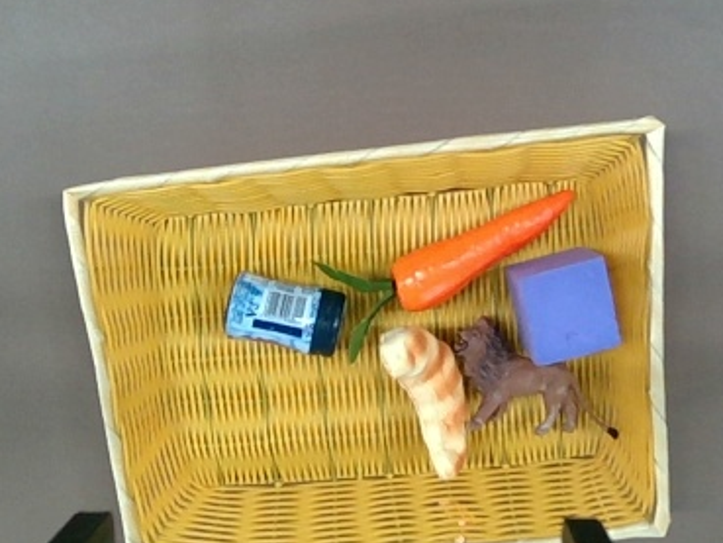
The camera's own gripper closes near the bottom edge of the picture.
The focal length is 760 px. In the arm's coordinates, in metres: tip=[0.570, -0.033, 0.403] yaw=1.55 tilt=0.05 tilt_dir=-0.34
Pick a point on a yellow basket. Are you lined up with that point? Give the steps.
Yellow basket: pixel (263, 459)
Where the gripper would land: (385, 251)
Error right in the image ≈ -0.096 m
Error up in the image ≈ -0.161 m
Image right, in the arm's axes = (cos(yaw), sin(yaw)) = (cos(1.55), sin(1.55)) = (0.021, 1.000)
Image up, in the arm's axes = (-sin(yaw), cos(yaw)) = (-1.000, 0.021)
Move = error right × image right + error up × image up = -0.096 × (0.021, 1.000) + (-0.161) × (-1.000, 0.021) = (0.159, -0.099) m
Target = tip + move = (0.570, -0.033) + (0.159, -0.099) = (0.729, -0.132) m
Distance to move = √(0.159² + (-0.099)²) = 0.187 m
Lined up (within 0.02 m)? 0.187 ≥ 0.02, so no
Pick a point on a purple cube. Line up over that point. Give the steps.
Purple cube: pixel (563, 298)
Where the gripper would land: (385, 251)
Error right in the image ≈ 0.117 m
Error up in the image ≈ -0.024 m
Image right, in the arm's axes = (cos(yaw), sin(yaw)) = (cos(1.55), sin(1.55)) = (0.021, 1.000)
Image up, in the arm's axes = (-sin(yaw), cos(yaw)) = (-1.000, 0.021)
Move = error right × image right + error up × image up = 0.117 × (0.021, 1.000) + (-0.024) × (-1.000, 0.021) = (0.026, 0.116) m
Target = tip + move = (0.570, -0.033) + (0.026, 0.116) = (0.596, 0.083) m
Distance to move = √(0.026² + 0.116²) = 0.119 m
Lined up before moving (within 0.02 m)? 0.119 ≥ 0.02, so no
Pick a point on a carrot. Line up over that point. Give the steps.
Carrot: pixel (437, 269)
Where the gripper would land: (385, 251)
Error right in the image ≈ 0.036 m
Error up in the image ≈ -0.008 m
Image right, in the arm's axes = (cos(yaw), sin(yaw)) = (cos(1.55), sin(1.55)) = (0.021, 1.000)
Image up, in the arm's axes = (-sin(yaw), cos(yaw)) = (-1.000, 0.021)
Move = error right × image right + error up × image up = 0.036 × (0.021, 1.000) + (-0.008) × (-1.000, 0.021) = (0.009, 0.036) m
Target = tip + move = (0.570, -0.033) + (0.009, 0.036) = (0.579, 0.003) m
Distance to move = √(0.009² + 0.036²) = 0.037 m
Lined up before moving (within 0.02 m)? 0.037 ≥ 0.02, so no
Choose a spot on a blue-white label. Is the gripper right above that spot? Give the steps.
Blue-white label: pixel (271, 312)
Where the gripper would land: (385, 251)
Error right in the image ≈ -0.077 m
Error up in the image ≈ -0.035 m
Image right, in the arm's axes = (cos(yaw), sin(yaw)) = (cos(1.55), sin(1.55)) = (0.021, 1.000)
Image up, in the arm's axes = (-sin(yaw), cos(yaw)) = (-1.000, 0.021)
Move = error right × image right + error up × image up = -0.077 × (0.021, 1.000) + (-0.035) × (-1.000, 0.021) = (0.033, -0.078) m
Target = tip + move = (0.570, -0.033) + (0.033, -0.078) = (0.603, -0.111) m
Distance to move = √(0.033² + (-0.078)²) = 0.085 m
Lined up (within 0.02 m)? 0.085 ≥ 0.02, so no
